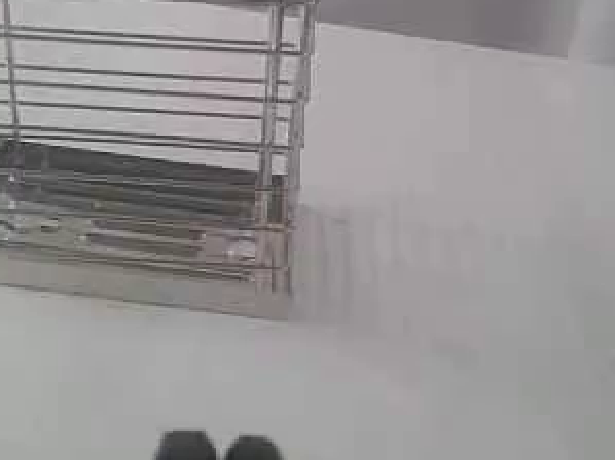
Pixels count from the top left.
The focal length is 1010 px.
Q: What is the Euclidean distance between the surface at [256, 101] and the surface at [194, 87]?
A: Approximately 2.0 inches
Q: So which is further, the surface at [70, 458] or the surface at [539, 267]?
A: The surface at [539, 267]
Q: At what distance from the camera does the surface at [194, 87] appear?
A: Approximately 25.2 inches
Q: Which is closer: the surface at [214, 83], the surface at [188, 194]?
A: The surface at [188, 194]
